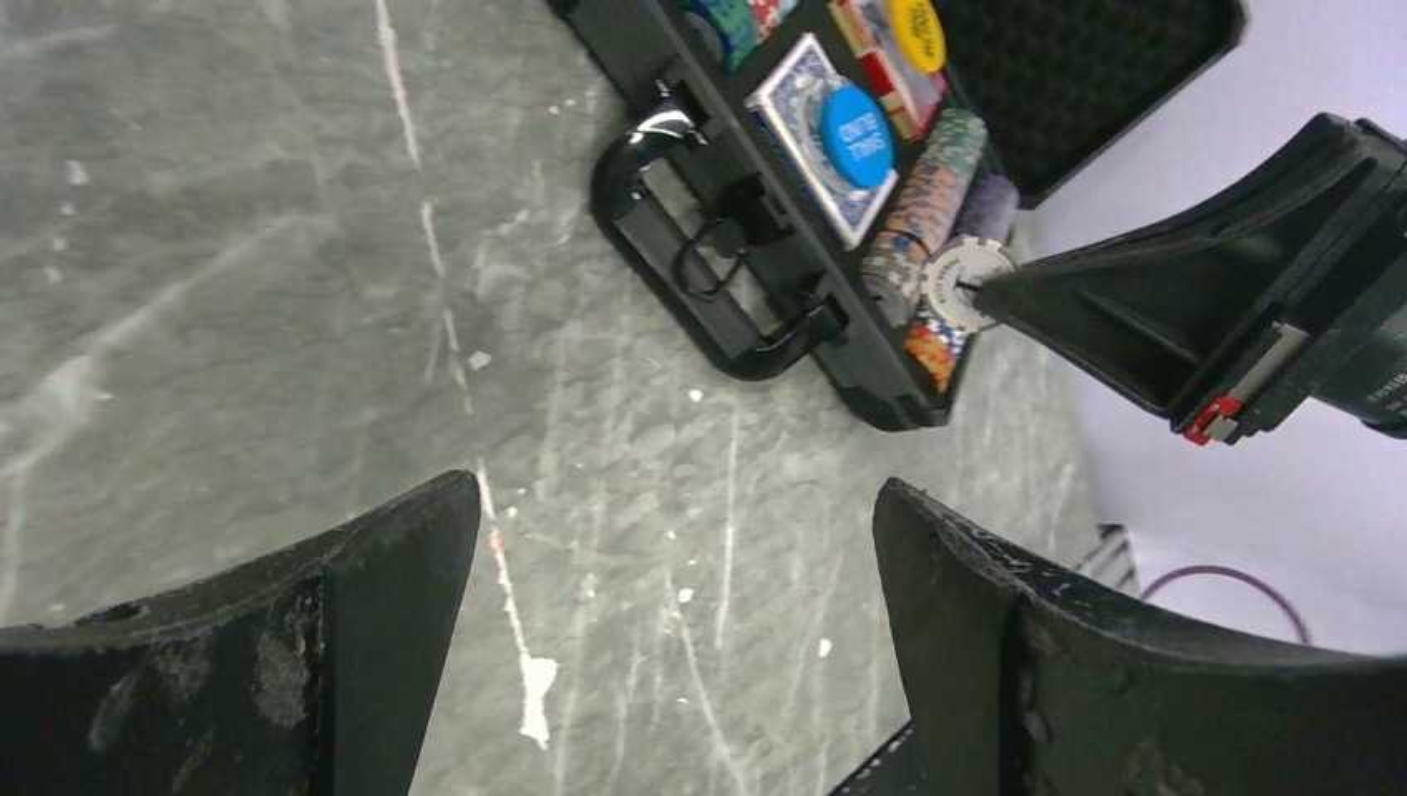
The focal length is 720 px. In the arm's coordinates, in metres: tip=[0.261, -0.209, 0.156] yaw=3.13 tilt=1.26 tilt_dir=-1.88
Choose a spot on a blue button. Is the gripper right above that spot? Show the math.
Blue button: pixel (856, 140)
Going straight down, the gripper lands at: (403, 523)
Offset right in the picture: about 0.161 m
Offset up in the picture: about 0.189 m
Picture right, in the arm's axes = (cos(yaw), sin(yaw)) = (cos(3.13), sin(3.13)) = (-1.000, 0.012)
Picture up, in the arm's axes = (-sin(yaw), cos(yaw)) = (-0.012, -1.000)
Move = offset right * picture right + offset up * picture up = 0.161 * (-1.000, 0.012) + 0.189 * (-0.012, -1.000) = (-0.163, -0.187) m
New position = tip + move = (0.261, -0.209) + (-0.163, -0.187) = (0.098, -0.396) m
Length of the move = sqrt((-0.163)^2 + (-0.187)^2) = 0.248 m
Lined up (within 0.02 m)? 0.248 >= 0.02, so no
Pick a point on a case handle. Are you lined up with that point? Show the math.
Case handle: pixel (745, 352)
Going straight down, the gripper lands at: (403, 523)
Offset right in the picture: about 0.148 m
Offset up in the picture: about 0.094 m
Picture right, in the arm's axes = (cos(yaw), sin(yaw)) = (cos(3.13), sin(3.13)) = (-1.000, 0.012)
Picture up, in the arm's axes = (-sin(yaw), cos(yaw)) = (-0.012, -1.000)
Move = offset right * picture right + offset up * picture up = 0.148 * (-1.000, 0.012) + 0.094 * (-0.012, -1.000) = (-0.149, -0.092) m
New position = tip + move = (0.261, -0.209) + (-0.149, -0.092) = (0.112, -0.301) m
Length of the move = sqrt((-0.149)^2 + (-0.092)^2) = 0.175 m
Lined up (within 0.02 m)? 0.175 >= 0.02, so no
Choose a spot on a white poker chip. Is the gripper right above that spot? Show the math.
White poker chip: pixel (969, 261)
Going straight down, the gripper lands at: (403, 523)
Offset right in the picture: about 0.154 m
Offset up in the picture: about 0.105 m
Picture right, in the arm's axes = (cos(yaw), sin(yaw)) = (cos(3.13), sin(3.13)) = (-1.000, 0.012)
Picture up, in the arm's axes = (-sin(yaw), cos(yaw)) = (-0.012, -1.000)
Move = offset right * picture right + offset up * picture up = 0.154 * (-1.000, 0.012) + 0.105 * (-0.012, -1.000) = (-0.155, -0.103) m
New position = tip + move = (0.261, -0.209) + (-0.155, -0.103) = (0.106, -0.312) m
Length of the move = sqrt((-0.155)^2 + (-0.103)^2) = 0.186 m
Lined up (within 0.02 m)? 0.186 >= 0.02, so no
